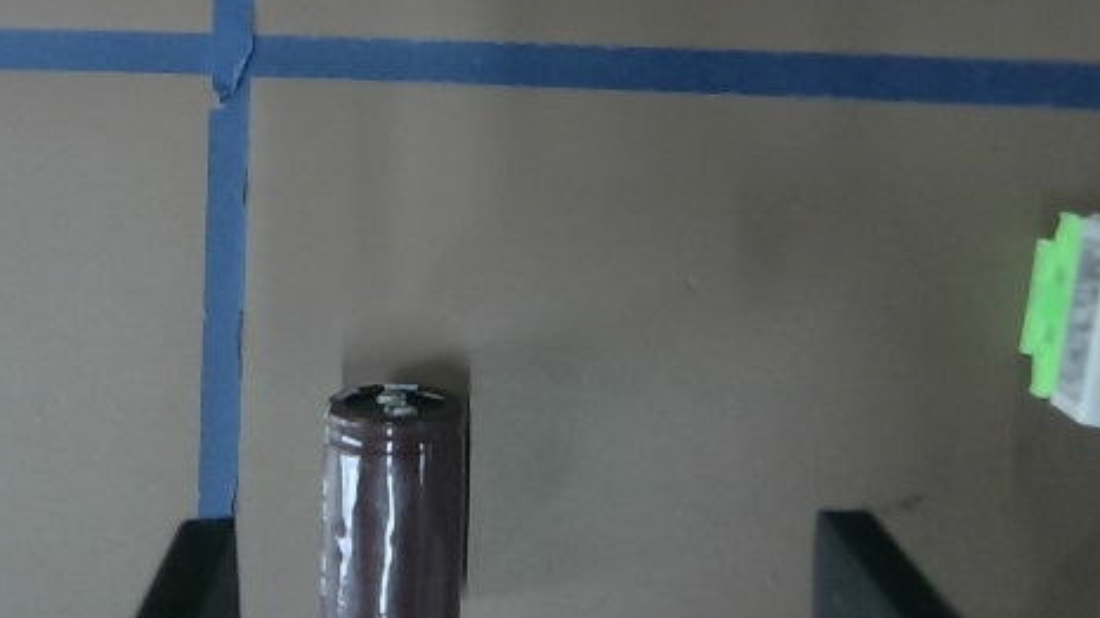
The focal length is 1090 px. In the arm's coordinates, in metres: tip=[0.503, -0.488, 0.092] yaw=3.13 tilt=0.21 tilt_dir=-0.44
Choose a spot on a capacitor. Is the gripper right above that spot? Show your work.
Capacitor: at (393, 458)
Where the gripper would land: (561, 410)
Error right in the image ≈ -0.033 m
Error up in the image ≈ -0.004 m
Image right, in the arm's axes = (cos(yaw), sin(yaw)) = (cos(3.13), sin(3.13)) = (-1.000, 0.012)
Image up, in the arm's axes = (-sin(yaw), cos(yaw)) = (-0.012, -1.000)
Move = error right × image right + error up × image up = -0.033 × (-1.000, 0.012) + (-0.004) × (-0.012, -1.000) = (0.033, 0.004) m
New position = tip + move = (0.503, -0.488) + (0.033, 0.004) = (0.536, -0.484) m
Length of the move = √(0.033² + 0.004²) = 0.033 m
Lined up (within 0.02 m)? 0.033 ≥ 0.02, so no
